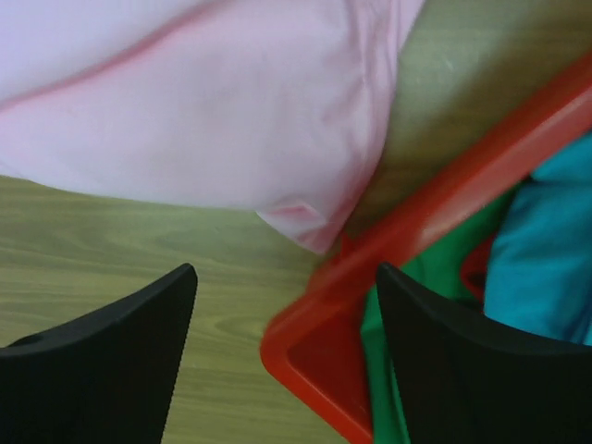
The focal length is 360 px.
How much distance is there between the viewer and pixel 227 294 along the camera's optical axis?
259 millimetres

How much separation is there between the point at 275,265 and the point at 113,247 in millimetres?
116

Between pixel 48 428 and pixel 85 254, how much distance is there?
0.223 m

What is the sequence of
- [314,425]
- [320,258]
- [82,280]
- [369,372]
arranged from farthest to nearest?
[314,425] > [82,280] > [320,258] > [369,372]

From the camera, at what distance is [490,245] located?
208 millimetres

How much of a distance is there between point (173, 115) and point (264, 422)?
24.9 centimetres

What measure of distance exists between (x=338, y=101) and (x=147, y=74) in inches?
4.28

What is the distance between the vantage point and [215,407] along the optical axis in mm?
300

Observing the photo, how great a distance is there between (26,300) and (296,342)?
0.786 feet

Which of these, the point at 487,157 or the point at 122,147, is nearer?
the point at 487,157

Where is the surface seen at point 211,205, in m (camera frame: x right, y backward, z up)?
(-0.051, -0.214, 0.011)

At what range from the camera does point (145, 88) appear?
206 mm

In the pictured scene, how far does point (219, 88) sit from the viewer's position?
193 millimetres

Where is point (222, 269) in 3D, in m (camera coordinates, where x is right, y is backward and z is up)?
(-0.053, -0.252, -0.032)

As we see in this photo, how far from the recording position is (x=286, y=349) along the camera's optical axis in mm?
173

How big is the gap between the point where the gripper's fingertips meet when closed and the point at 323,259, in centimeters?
9.4

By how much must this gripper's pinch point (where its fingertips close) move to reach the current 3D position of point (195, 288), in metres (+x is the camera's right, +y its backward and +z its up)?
(-0.036, -0.001, -0.007)

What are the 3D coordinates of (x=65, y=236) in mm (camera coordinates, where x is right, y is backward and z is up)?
(-166, -256, -9)

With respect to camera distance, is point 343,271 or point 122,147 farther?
point 122,147

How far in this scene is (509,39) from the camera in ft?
0.604

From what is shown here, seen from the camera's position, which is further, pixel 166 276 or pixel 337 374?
pixel 337 374

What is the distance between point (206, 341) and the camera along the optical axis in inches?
10.86

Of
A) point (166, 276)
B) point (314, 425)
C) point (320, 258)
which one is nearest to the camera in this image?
point (166, 276)

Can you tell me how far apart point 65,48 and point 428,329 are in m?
0.229

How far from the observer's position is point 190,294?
141 millimetres

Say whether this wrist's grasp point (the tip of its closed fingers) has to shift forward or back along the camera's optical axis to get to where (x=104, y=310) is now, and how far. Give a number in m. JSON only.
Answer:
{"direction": "back", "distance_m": 0.050}

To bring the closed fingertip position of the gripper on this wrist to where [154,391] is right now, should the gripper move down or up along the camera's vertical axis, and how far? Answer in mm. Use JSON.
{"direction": "down", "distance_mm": 30}
